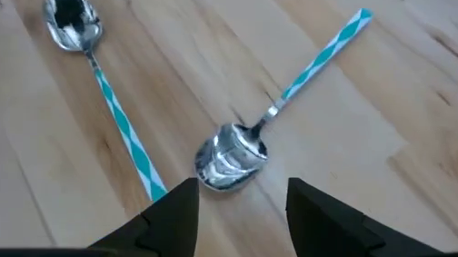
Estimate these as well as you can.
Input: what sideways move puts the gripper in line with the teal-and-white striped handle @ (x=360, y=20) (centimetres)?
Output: Right by 9 centimetres.
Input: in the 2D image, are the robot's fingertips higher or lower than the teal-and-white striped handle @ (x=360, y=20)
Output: Lower.
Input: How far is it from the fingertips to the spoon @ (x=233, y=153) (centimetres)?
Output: 6 centimetres.
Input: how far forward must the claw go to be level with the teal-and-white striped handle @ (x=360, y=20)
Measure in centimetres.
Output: 13 centimetres.
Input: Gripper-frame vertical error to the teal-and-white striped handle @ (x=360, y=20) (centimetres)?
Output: Up by 6 centimetres.
